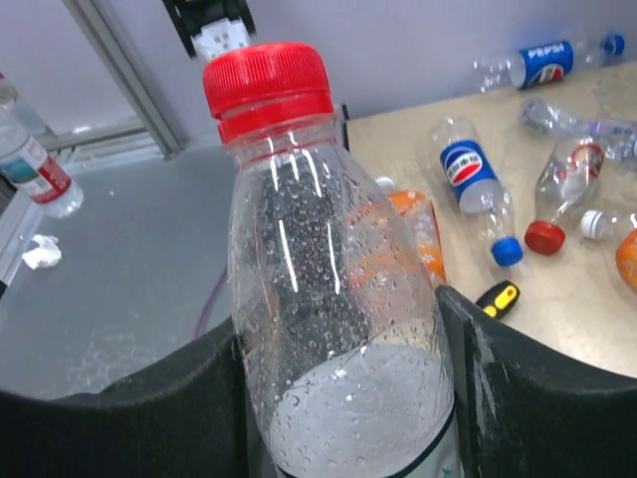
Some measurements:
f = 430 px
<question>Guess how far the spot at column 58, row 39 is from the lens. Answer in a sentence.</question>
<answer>From where the picture was taken, the spot at column 58, row 39 is about 69.2 cm away.</answer>
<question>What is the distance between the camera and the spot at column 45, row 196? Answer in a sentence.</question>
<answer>The spot at column 45, row 196 lies at roughly 72.1 cm from the camera.</answer>
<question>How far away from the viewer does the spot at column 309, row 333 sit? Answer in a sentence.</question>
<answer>The spot at column 309, row 333 sits 10.6 cm from the camera.</answer>
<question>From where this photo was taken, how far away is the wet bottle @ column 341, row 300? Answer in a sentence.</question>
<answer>The distance between the lens and the wet bottle @ column 341, row 300 is 10.7 cm.</answer>
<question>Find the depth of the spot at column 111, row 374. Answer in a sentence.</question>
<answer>Measured from the camera, the spot at column 111, row 374 is 51.9 cm away.</answer>
